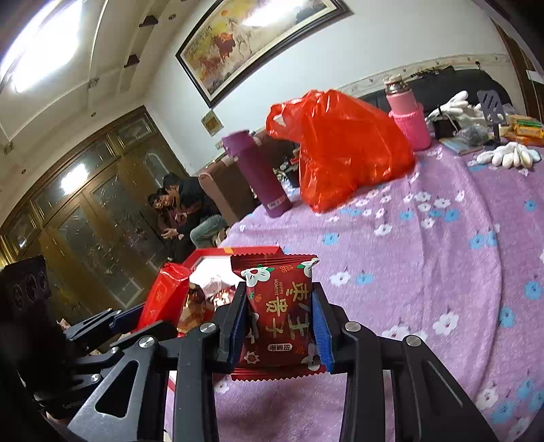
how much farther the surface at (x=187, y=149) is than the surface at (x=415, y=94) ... 2.01 m
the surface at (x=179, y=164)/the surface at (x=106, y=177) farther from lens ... The surface at (x=179, y=164)
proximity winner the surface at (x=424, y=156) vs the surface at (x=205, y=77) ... The surface at (x=424, y=156)
